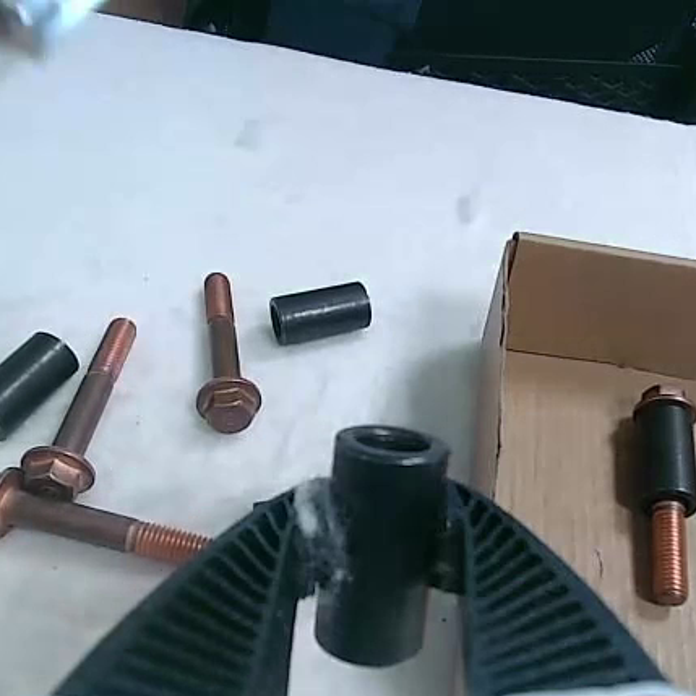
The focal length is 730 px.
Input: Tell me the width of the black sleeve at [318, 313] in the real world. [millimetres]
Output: 18 mm.
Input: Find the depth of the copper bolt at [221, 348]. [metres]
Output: 0.255 m.
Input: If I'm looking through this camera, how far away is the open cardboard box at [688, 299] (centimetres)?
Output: 25.3 cm.
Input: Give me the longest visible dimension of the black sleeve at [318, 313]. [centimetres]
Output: 3.7 cm.
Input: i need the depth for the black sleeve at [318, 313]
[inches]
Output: 10.4 in.
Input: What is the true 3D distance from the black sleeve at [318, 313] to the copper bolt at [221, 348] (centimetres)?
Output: 3.6 cm.
